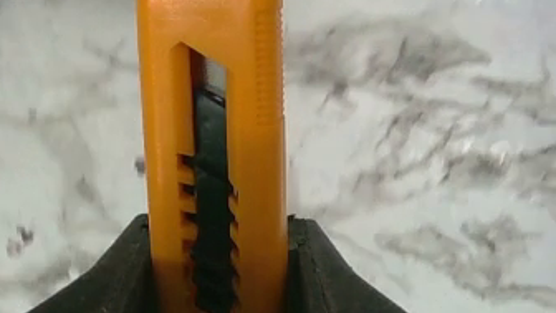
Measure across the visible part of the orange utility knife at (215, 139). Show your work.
Actual size ≈ 2.2 cm
Edge pixels: (144, 142), (283, 138)
Size in pixels = √((283 - 144)² + (142 - 138)²) = 139 px
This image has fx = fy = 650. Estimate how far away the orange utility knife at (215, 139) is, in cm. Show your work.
Depth = focal length × actual size / size in pixels = 650 × 2.2 / 139 = 10.3 cm
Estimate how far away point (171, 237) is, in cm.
10.7
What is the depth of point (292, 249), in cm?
11.6
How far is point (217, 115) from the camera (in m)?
0.103
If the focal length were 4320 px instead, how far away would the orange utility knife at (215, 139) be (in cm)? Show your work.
Depth = focal length × actual size / size in pixels = 4320 × 2.2 / 139 = 68.4 cm
